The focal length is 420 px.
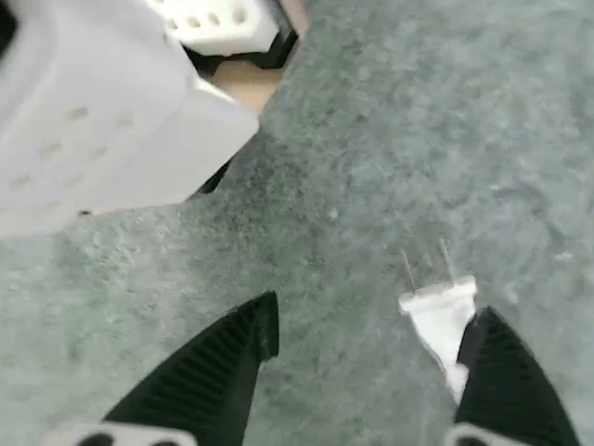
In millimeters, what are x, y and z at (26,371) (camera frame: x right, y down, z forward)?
(-132, 70, 198)

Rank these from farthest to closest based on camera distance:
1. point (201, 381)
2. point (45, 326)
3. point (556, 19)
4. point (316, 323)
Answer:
point (45, 326) → point (316, 323) → point (556, 19) → point (201, 381)

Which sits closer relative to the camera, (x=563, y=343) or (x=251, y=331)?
(x=251, y=331)

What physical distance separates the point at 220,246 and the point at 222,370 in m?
0.074

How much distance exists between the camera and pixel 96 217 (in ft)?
0.579

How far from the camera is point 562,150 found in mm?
128

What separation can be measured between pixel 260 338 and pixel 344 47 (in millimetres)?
97

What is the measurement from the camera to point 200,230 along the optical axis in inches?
6.45

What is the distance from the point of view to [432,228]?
14.0cm

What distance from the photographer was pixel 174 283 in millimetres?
170

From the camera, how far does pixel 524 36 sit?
0.127 meters

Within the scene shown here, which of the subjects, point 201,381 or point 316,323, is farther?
point 316,323

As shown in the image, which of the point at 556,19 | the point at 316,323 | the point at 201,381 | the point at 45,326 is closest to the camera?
the point at 201,381

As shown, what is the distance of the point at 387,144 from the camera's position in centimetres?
14.1

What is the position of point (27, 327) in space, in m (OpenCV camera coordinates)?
(-0.129, 0.048, 0.194)

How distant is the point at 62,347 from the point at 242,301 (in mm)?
93

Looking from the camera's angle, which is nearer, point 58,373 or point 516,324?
point 516,324

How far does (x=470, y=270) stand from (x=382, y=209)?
0.115 feet

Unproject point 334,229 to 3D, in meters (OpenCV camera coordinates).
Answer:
(0.010, 0.002, 0.149)

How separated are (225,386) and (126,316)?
10.6 centimetres

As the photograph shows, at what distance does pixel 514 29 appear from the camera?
0.417 feet

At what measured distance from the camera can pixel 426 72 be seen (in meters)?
0.135

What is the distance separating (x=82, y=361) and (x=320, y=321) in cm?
11.3
